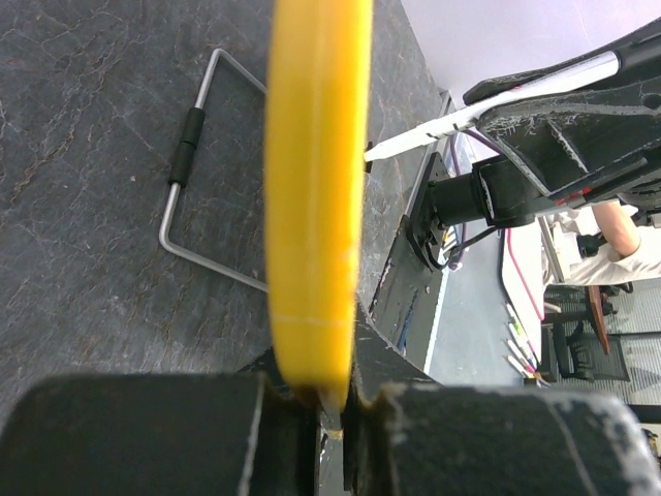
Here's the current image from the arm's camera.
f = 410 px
Q: Which one is farther, camera-wise: pixel column 116, row 57 or pixel column 399, row 229?
A: pixel column 399, row 229
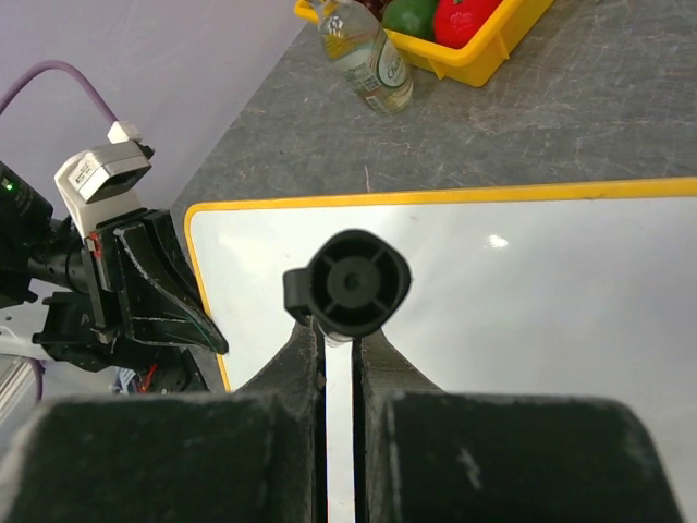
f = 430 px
Q: Which one is farther, camera-wise: pixel column 619, row 57 or pixel column 364, row 132?
A: pixel column 364, row 132
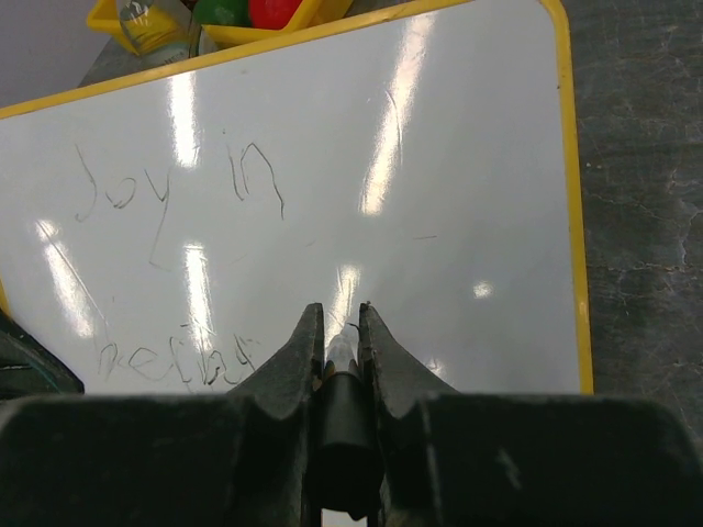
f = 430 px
Q: Which one is farther, camera-wise: pixel column 336, row 411 or pixel column 397, row 85?
A: pixel column 397, row 85
